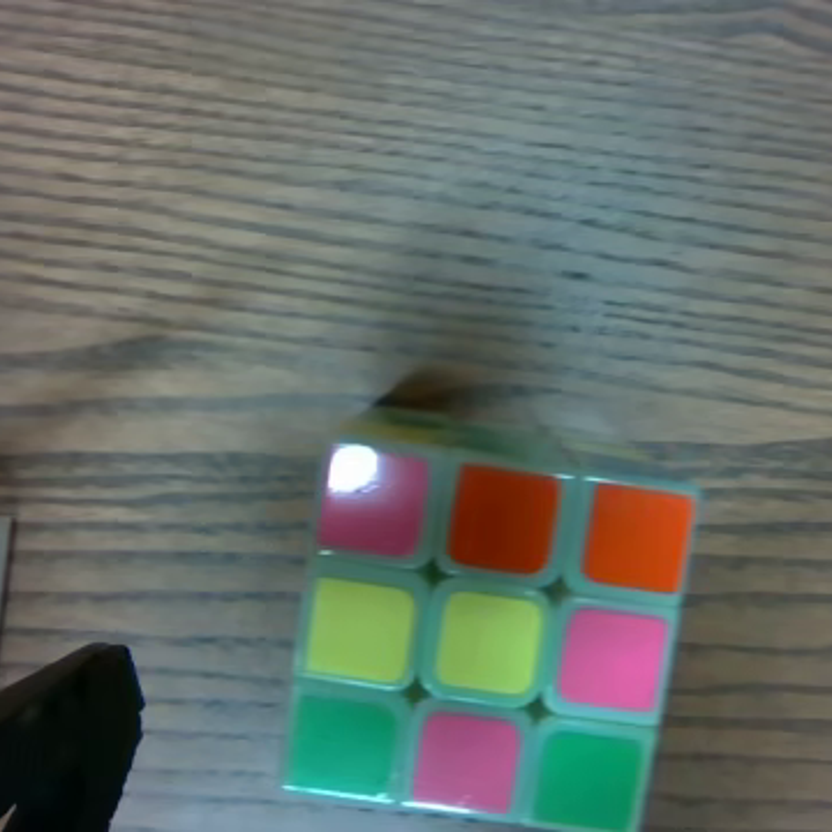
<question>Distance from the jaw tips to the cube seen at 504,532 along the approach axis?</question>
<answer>0.8in</answer>
